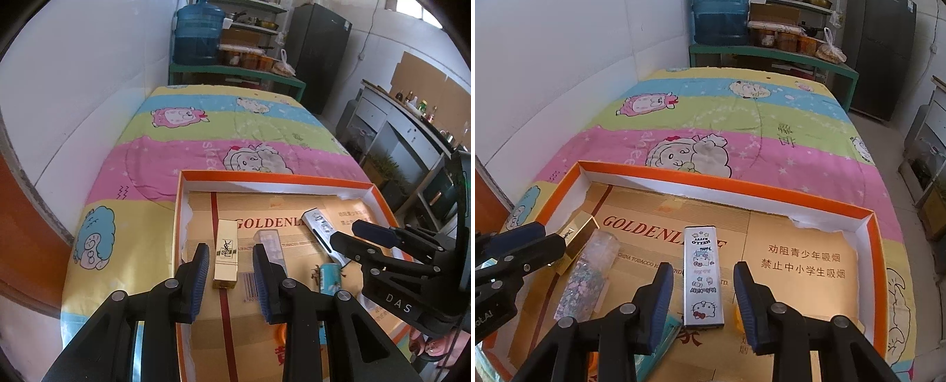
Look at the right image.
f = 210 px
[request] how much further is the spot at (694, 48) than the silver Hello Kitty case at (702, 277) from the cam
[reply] The spot at (694, 48) is farther by 70.6 centimetres.
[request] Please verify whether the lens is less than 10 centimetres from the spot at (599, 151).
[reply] no
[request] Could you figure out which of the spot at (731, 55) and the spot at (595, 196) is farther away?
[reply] The spot at (731, 55) is more distant.
